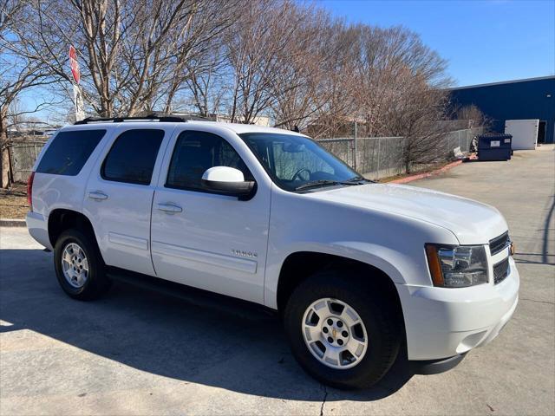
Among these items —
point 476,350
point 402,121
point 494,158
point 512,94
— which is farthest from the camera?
point 512,94

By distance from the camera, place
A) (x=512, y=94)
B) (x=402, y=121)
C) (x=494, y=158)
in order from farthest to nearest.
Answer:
(x=512, y=94) > (x=494, y=158) > (x=402, y=121)

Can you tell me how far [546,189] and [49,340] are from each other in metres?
15.7

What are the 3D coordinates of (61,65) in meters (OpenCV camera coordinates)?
(-5.01, -3.31, 10.29)

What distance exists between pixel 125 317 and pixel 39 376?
1153 millimetres

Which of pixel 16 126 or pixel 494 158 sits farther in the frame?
pixel 494 158

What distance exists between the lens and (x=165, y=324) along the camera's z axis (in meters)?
4.34

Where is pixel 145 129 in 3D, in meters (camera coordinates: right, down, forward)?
(-1.31, -0.78, 4.39)

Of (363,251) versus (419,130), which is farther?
(419,130)

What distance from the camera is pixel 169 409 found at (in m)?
2.96

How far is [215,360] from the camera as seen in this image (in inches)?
143

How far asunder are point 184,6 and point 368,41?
87.2 feet

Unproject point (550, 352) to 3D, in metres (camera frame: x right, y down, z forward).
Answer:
(2.36, 1.25, 3.84)

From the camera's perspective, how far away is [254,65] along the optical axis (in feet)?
40.4

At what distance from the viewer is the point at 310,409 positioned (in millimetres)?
2979

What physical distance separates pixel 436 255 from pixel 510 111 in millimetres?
62524

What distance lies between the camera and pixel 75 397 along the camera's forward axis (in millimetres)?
3105

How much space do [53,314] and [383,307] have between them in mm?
3448

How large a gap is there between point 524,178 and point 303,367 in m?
18.2

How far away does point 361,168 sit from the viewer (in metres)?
16.7

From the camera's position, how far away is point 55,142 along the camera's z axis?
523 cm

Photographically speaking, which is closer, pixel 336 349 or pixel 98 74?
pixel 336 349

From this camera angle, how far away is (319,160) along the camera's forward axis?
4266 mm
